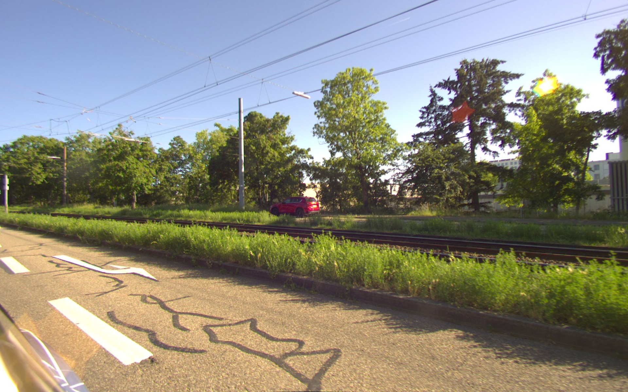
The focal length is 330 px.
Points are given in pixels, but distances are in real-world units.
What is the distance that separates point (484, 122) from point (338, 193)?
1639 cm

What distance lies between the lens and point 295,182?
118ft

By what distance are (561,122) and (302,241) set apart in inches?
807

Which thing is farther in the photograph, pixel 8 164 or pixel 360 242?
pixel 8 164

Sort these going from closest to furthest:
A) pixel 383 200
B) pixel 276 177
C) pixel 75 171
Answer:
pixel 383 200 < pixel 276 177 < pixel 75 171

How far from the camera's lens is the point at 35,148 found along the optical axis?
75.8 meters

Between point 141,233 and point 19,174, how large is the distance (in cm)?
7079

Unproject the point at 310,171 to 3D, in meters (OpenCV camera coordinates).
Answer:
(0.20, -2.46, 35.21)

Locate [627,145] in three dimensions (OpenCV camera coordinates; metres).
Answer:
(31.99, -4.86, 32.74)

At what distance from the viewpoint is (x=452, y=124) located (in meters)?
34.0

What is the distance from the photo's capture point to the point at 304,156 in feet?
115

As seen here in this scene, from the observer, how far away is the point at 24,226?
1774 cm

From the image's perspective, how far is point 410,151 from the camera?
30.8 m

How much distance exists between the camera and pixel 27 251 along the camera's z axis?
30.9 feet

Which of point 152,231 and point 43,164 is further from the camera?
point 43,164

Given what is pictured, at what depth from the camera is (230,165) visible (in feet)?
144

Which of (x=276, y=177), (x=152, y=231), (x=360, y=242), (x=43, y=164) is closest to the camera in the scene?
(x=152, y=231)

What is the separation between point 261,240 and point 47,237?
899 centimetres

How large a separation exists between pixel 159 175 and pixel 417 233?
52.5m

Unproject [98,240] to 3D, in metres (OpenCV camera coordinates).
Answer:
(-7.04, 1.48, 10.93)

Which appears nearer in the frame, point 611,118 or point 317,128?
point 611,118

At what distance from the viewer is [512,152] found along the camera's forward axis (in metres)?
37.6

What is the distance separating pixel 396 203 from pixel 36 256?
27.6 metres
